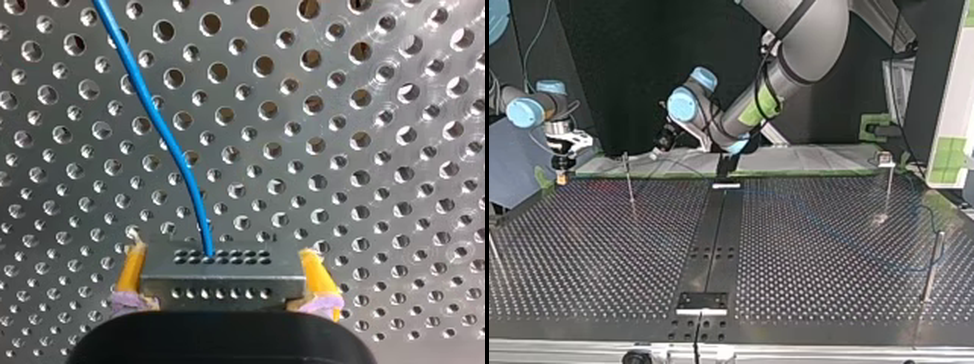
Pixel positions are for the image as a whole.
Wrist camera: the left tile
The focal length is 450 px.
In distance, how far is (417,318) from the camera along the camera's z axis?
268 millimetres

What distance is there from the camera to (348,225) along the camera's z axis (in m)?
0.238

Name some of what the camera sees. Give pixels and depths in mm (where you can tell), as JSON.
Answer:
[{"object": "grey connector", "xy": [223, 282], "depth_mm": 122}, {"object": "blue cable", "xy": [174, 156]}]

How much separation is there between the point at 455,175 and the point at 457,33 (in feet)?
0.216

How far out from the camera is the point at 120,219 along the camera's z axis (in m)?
0.242

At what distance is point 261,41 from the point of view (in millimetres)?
195

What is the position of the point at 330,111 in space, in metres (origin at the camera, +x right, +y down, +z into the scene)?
(0.039, -0.032, 0.209)

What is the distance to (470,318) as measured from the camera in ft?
0.886

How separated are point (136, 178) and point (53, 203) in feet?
0.164

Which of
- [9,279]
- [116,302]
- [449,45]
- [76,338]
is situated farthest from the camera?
[76,338]

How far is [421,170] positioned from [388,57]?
0.192 ft

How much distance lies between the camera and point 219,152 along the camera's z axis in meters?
0.220

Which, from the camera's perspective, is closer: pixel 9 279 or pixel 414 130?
pixel 414 130

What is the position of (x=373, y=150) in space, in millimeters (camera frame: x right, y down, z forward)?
(61, -14, 217)

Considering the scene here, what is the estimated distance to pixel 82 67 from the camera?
20.2 cm

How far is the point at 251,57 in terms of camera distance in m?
0.198

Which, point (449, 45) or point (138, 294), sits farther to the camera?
point (449, 45)
